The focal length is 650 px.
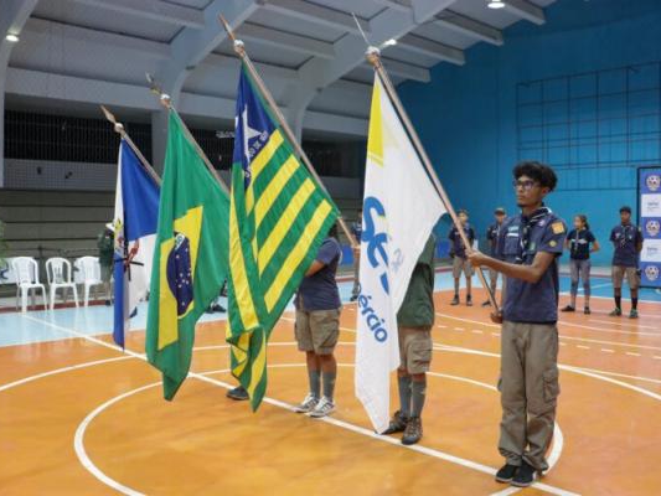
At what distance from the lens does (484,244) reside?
24139 mm

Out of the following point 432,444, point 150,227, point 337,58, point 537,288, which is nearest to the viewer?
point 537,288

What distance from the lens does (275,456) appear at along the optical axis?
480 cm

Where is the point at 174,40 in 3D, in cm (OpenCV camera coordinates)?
(-466, -620, 1926)

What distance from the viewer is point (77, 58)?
17968 millimetres

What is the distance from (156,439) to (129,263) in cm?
206

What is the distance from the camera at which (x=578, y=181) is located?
842 inches

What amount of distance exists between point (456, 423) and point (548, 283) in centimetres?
185

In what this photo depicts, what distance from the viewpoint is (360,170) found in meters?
28.7

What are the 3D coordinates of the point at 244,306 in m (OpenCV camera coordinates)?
(-0.68, 0.47, 5.16)

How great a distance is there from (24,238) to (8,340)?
8.08 meters

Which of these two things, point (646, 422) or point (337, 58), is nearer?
point (646, 422)

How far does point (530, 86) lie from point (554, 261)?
20022 mm

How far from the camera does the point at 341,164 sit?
1150 inches

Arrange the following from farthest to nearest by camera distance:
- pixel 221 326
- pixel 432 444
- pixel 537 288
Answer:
pixel 221 326 > pixel 432 444 > pixel 537 288

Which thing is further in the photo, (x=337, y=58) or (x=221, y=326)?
(x=337, y=58)

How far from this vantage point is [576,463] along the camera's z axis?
465 cm

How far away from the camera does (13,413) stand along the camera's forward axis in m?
5.99

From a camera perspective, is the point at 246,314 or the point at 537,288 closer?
the point at 537,288

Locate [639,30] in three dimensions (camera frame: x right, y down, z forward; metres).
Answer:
(9.46, -6.67, 20.05)

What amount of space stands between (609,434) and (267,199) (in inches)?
132

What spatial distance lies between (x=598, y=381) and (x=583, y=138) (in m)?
15.8

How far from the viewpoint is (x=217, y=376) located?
7.45 m
